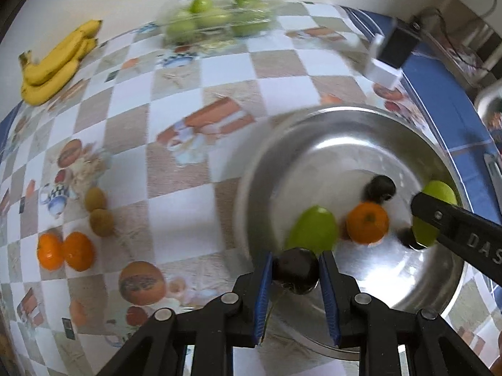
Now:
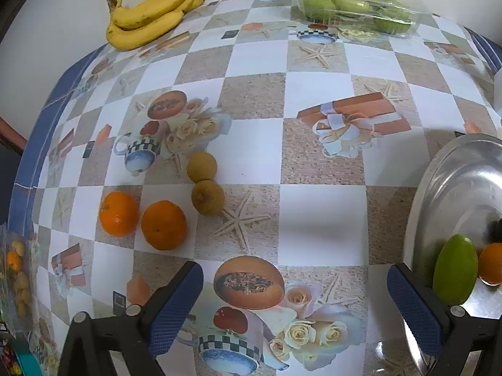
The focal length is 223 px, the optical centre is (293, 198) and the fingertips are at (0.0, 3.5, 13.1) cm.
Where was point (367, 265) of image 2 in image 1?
[224, 250]
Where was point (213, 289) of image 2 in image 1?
[120, 294]
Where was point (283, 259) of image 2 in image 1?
[159, 258]
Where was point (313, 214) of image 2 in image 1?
[174, 217]
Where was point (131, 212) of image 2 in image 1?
[58, 248]
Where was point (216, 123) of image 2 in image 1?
[102, 161]
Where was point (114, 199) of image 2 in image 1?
[44, 239]
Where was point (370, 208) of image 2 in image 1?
[219, 201]
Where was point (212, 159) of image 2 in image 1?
[100, 191]
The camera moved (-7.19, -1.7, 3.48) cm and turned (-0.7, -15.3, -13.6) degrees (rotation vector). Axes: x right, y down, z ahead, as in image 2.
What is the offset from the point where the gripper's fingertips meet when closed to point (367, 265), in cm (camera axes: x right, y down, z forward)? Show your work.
In image 1: (224, 250)
Lens distortion: too large to triangulate
Estimated depth ≈ 15.3 cm
Right of the camera ≈ 5.5 cm
Down from the camera ≈ 5.0 cm
Offset = (right, down, depth) - fingertips = (5.5, 5.0, 15.3) - (0.0, 3.5, 13.1) = (5.5, 1.5, 2.2) cm
Between the fingers? no
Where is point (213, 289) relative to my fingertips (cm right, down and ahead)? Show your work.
In image 1: (120, 294)
Lens distortion: too large to triangulate
Estimated depth ≈ 15.1 cm
Right of the camera ≈ -6.0 cm
Down from the camera ≈ 6.9 cm
Offset = (right, down, depth) - fingertips = (-6.0, 6.9, 15.1) - (0.0, 3.5, 13.1) = (-6.0, 3.4, 2.0) cm
Between the fingers? no
